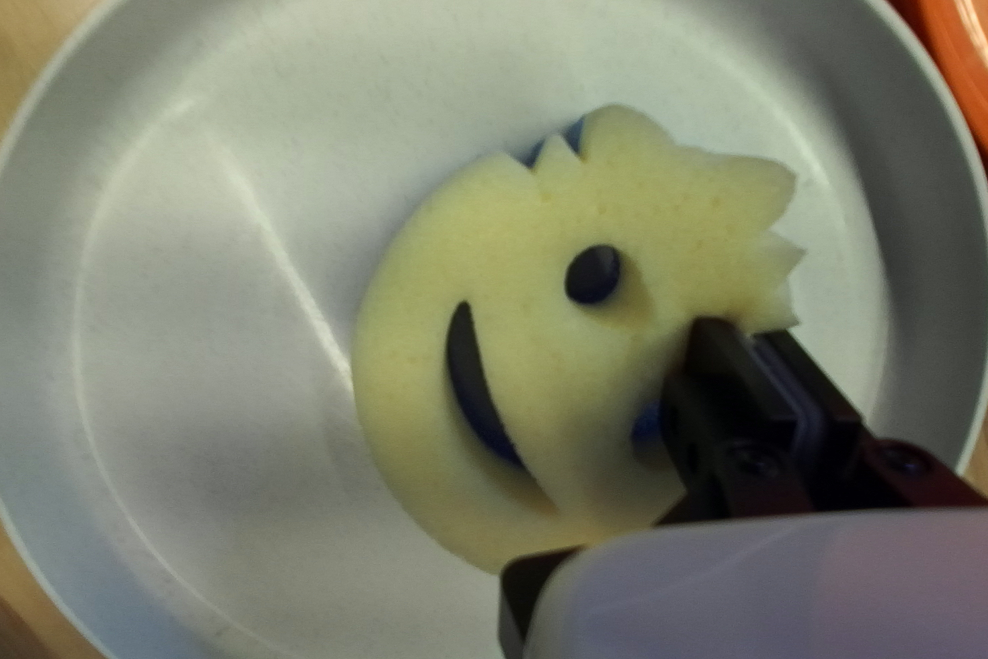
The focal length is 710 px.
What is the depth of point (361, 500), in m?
0.21
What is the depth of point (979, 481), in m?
0.21
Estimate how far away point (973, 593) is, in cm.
7.0
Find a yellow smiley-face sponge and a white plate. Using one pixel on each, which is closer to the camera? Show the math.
Yellow smiley-face sponge: pixel (550, 332), depth ≈ 15.5 cm
White plate: pixel (139, 302), depth ≈ 18.6 cm
Depths: 15.5 < 18.6
Answer: yellow smiley-face sponge
